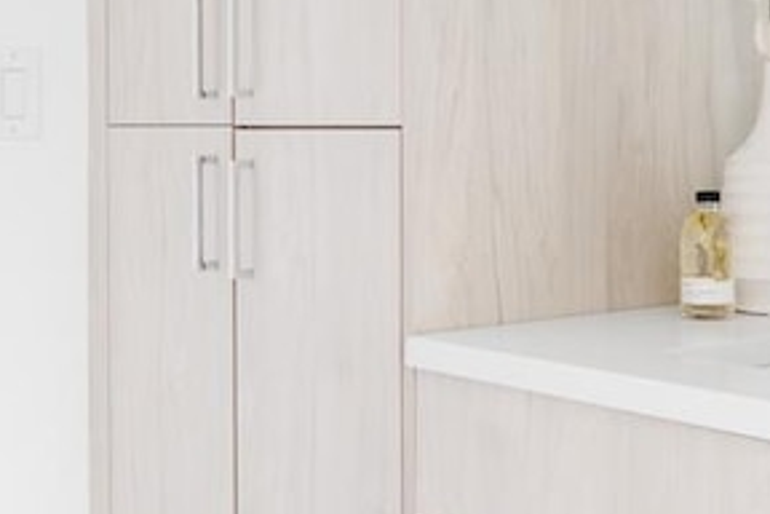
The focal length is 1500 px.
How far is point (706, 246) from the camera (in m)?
1.703
